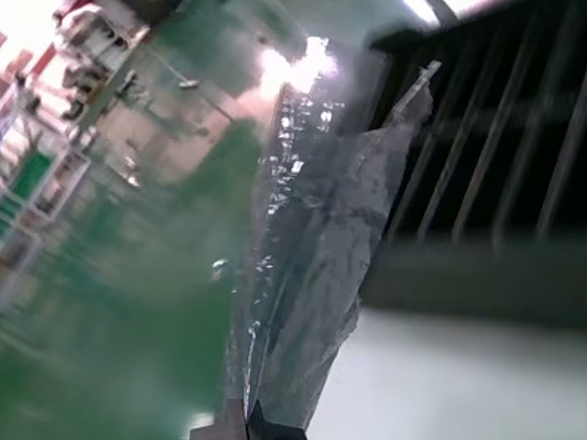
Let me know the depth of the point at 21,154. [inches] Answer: 241.6 in.
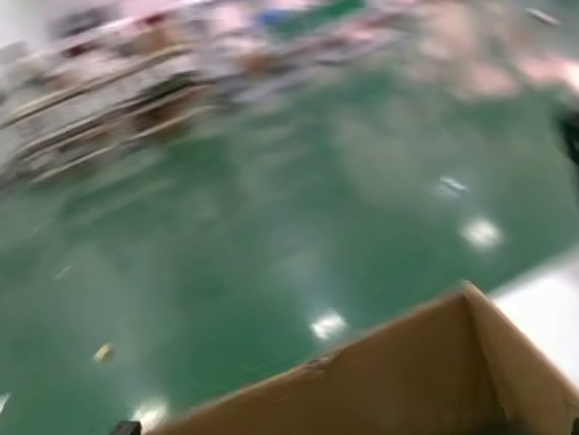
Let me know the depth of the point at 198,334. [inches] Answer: 100.7 in.
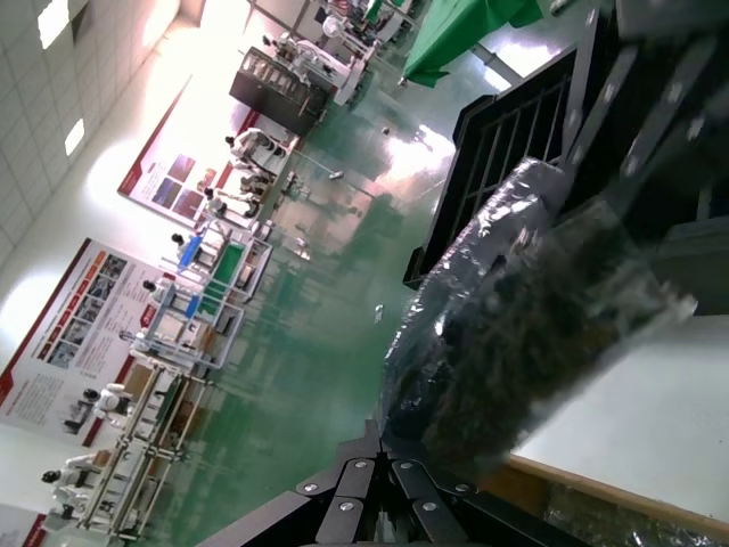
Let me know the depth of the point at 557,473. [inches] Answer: 12.7 in.
